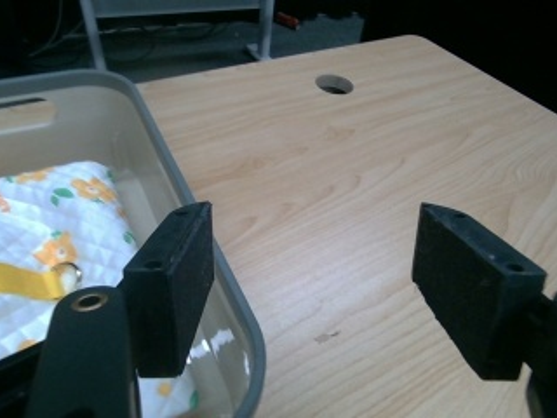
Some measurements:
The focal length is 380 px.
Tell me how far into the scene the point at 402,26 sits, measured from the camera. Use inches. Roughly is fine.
Depth: 51 inches.
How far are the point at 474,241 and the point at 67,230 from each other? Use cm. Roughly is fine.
roughly 24 centimetres
